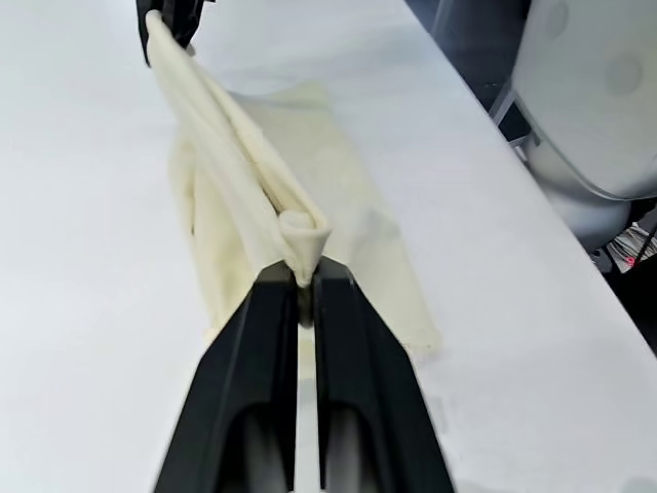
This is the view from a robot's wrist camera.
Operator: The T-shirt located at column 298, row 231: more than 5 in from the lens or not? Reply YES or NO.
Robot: NO
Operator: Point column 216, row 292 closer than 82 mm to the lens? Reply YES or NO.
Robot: NO
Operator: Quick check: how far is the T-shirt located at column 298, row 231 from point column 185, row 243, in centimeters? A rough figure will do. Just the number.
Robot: 17
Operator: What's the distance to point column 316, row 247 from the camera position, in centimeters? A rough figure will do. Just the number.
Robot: 9
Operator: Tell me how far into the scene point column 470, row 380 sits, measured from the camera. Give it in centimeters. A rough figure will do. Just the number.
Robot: 18
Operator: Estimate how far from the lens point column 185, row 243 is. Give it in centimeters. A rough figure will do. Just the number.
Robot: 23
